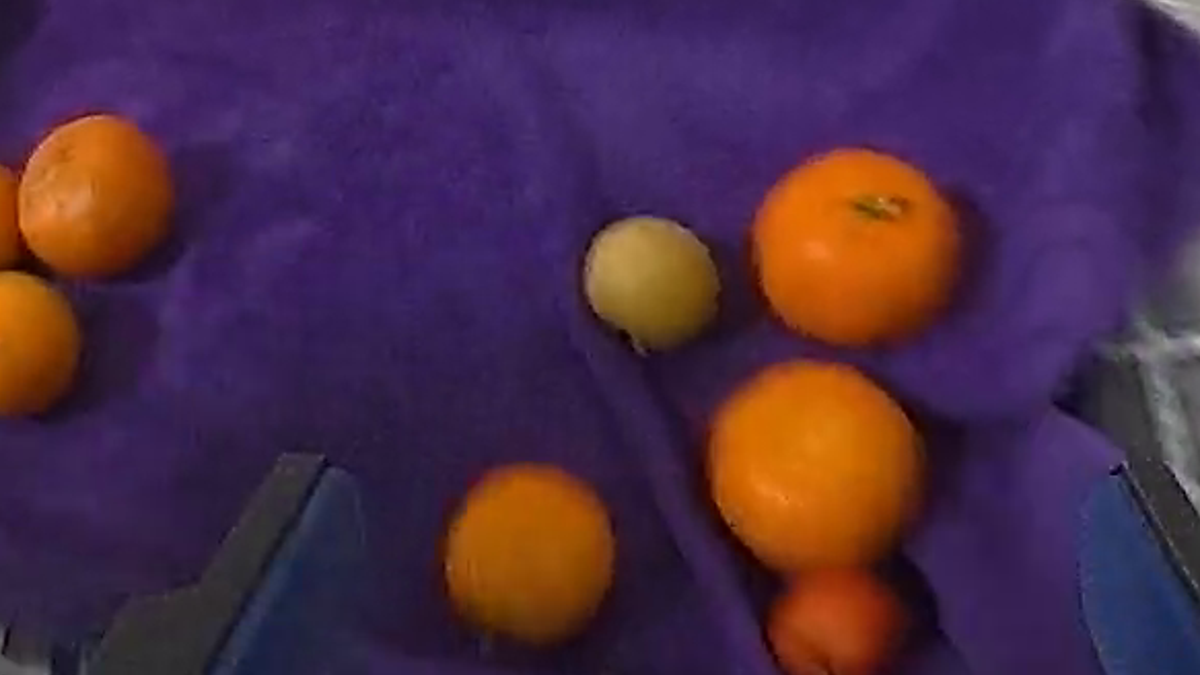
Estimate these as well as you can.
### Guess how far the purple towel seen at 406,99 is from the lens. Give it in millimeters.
Approx. 329 mm

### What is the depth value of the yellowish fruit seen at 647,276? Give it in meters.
Approx. 0.265 m

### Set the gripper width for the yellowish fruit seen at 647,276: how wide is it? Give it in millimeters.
Approx. 28 mm

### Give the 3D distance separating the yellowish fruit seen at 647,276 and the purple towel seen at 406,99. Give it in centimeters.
Approx. 10.1 cm

